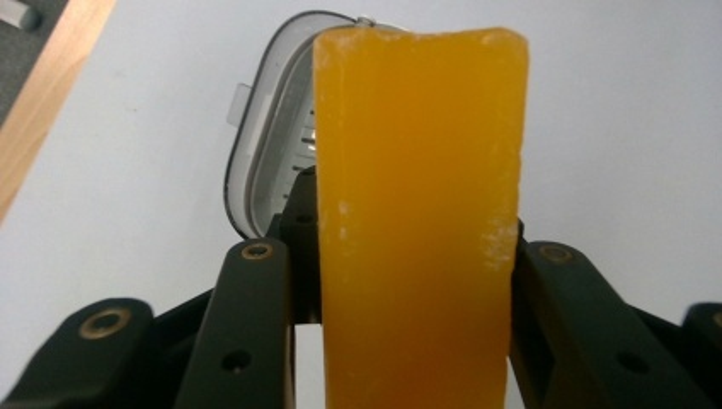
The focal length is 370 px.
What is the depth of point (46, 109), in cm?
27.6
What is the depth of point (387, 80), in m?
0.07
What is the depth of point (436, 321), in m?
0.07
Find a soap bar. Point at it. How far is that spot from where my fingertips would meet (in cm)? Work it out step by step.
Where the fingertips would meet: at (377, 188), depth ≈ 10.8 cm
Soap bar: at (419, 94), depth ≈ 6.7 cm
Forward = object depth - fingertip depth = 6.7 - 10.8 = -4.1 cm
Right of the fingertips ≈ 0.6 cm
Down from the fingertips ≈ -1.5 cm
Straight-line distance = √(forward² + right² + down²) = √((-4.1)² + 0.6² + (-1.5)²) = 4.4 cm
